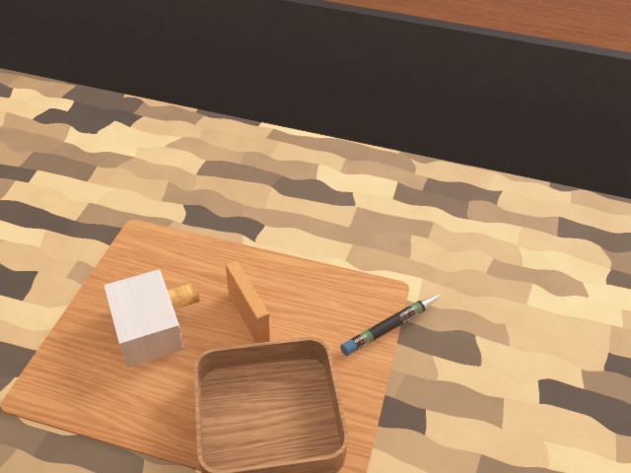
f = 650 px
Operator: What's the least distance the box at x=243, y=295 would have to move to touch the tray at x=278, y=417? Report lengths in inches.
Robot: 0.7 inches
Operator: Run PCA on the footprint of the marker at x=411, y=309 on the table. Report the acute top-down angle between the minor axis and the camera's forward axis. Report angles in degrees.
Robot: 34°
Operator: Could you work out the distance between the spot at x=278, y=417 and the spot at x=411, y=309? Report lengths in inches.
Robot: 7.0 inches
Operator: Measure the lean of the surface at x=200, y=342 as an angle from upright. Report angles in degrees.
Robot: 90°
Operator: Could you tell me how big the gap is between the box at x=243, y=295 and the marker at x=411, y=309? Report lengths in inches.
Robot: 2.8 inches
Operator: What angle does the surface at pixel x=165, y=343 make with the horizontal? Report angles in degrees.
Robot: 90°
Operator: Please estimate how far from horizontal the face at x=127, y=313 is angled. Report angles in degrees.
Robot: 0°
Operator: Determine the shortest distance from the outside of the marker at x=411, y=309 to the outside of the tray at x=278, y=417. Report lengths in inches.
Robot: 0.9 inches
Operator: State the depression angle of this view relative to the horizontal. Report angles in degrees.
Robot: 46°
